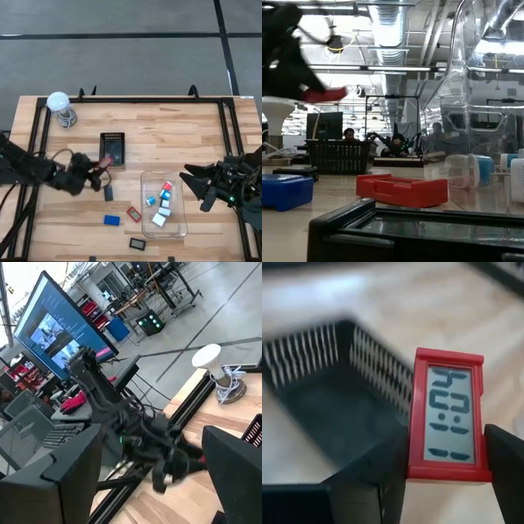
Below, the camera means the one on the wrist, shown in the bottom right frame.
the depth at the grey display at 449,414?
100 mm
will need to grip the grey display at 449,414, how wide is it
20 mm
